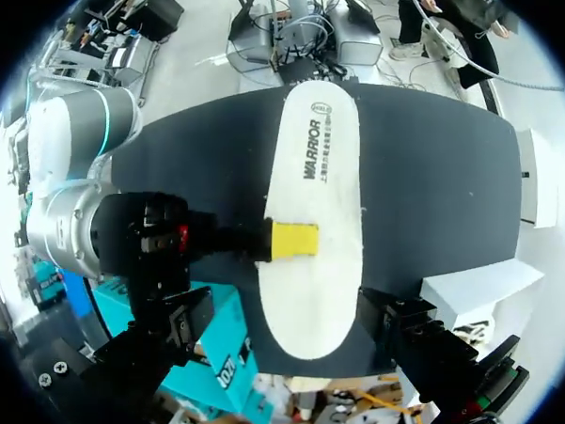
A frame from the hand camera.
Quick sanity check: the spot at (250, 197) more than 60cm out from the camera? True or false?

false

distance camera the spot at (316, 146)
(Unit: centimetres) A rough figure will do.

15cm

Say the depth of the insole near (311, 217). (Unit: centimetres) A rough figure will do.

15cm

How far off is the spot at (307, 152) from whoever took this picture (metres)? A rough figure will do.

0.15m

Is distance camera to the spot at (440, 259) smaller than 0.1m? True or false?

false

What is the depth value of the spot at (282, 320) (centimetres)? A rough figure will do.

14cm

